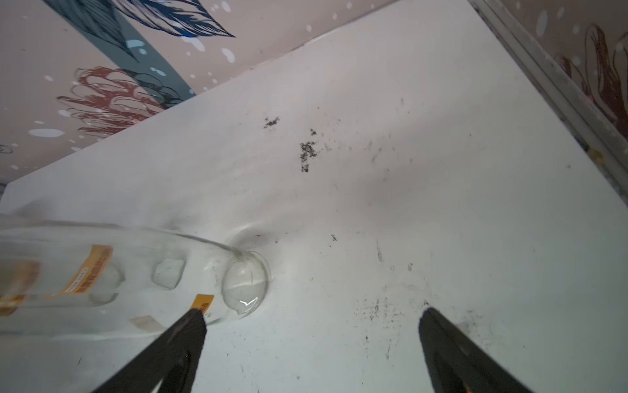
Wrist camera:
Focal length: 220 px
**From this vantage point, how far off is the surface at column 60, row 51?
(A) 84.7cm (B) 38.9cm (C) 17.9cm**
B

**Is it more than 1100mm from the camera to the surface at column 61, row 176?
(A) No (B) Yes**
A

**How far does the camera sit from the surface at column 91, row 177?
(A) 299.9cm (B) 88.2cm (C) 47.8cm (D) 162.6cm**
C

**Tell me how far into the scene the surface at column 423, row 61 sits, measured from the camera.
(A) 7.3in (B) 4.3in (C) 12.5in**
C

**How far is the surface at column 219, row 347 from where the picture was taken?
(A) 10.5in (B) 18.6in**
A

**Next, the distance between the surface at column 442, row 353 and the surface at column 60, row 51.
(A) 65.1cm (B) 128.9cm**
A

